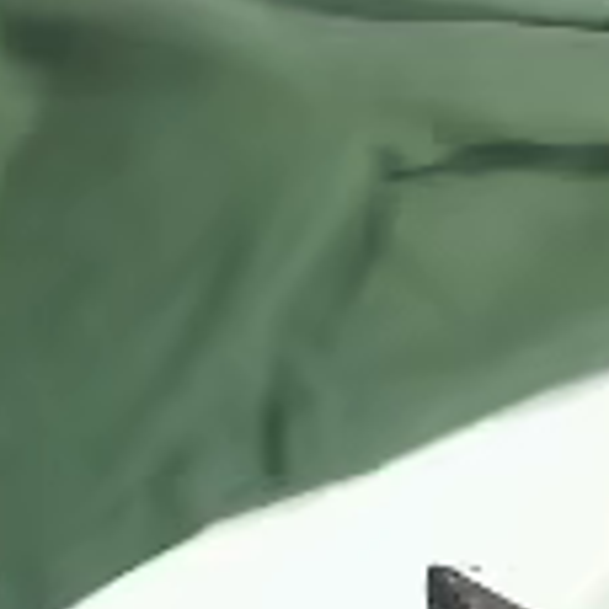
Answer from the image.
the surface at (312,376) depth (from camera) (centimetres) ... 35.4
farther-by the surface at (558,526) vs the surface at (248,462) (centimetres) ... 21.4
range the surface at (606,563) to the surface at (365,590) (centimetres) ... 21.0
